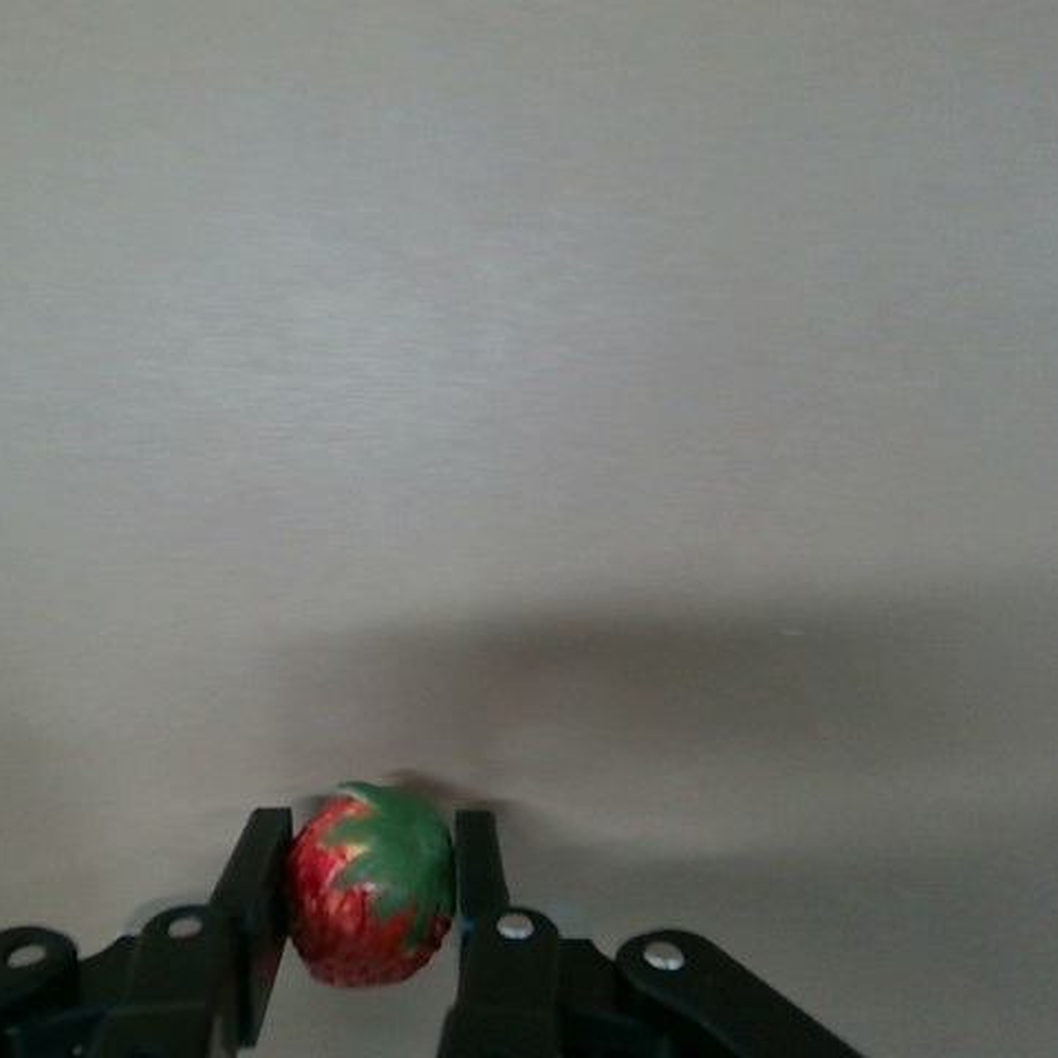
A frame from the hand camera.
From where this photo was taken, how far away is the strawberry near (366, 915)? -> roughly 13.0 centimeters
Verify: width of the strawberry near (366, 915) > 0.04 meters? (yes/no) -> no
